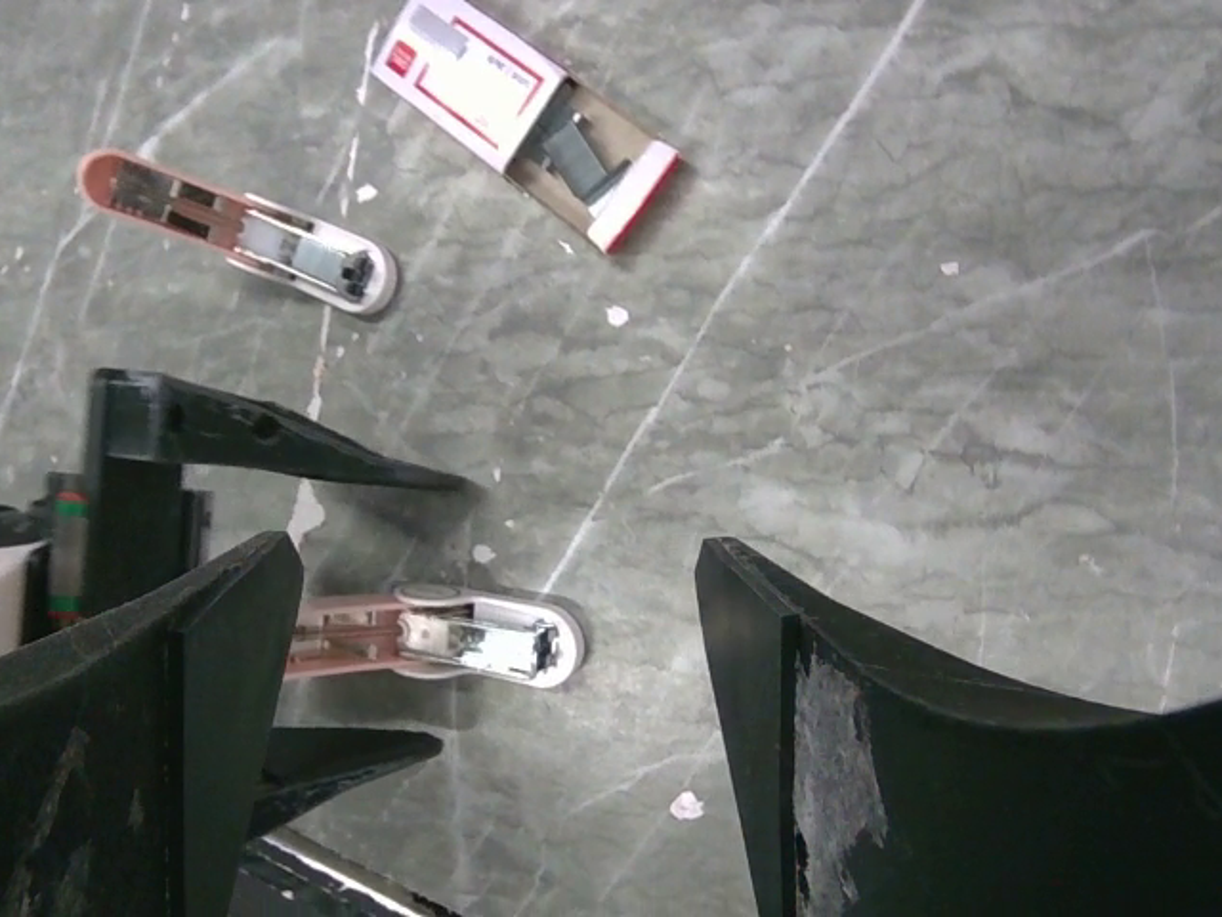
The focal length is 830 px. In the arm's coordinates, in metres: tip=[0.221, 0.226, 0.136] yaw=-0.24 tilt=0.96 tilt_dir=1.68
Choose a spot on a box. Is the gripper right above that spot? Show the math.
Box: pixel (533, 123)
Going straight down, the gripper lands at: (686, 517)
Error right in the image ≈ -0.046 m
Error up in the image ≈ 0.128 m
Image right, in the arm's axes = (cos(yaw), sin(yaw)) = (cos(-0.24), sin(-0.24)) = (0.971, -0.238)
Image up, in the arm's axes = (-sin(yaw), cos(yaw)) = (0.238, 0.971)
Move = error right × image right + error up × image up = -0.046 × (0.971, -0.238) + 0.128 × (0.238, 0.971) = (-0.014, 0.135) m
Goal = tip + move = (0.221, 0.226) + (-0.014, 0.135) = (0.207, 0.361) m
Distance to move = √((-0.014)² + 0.135²) = 0.136 m
Lined up (within 0.02 m)? 0.136 ≥ 0.02, so no
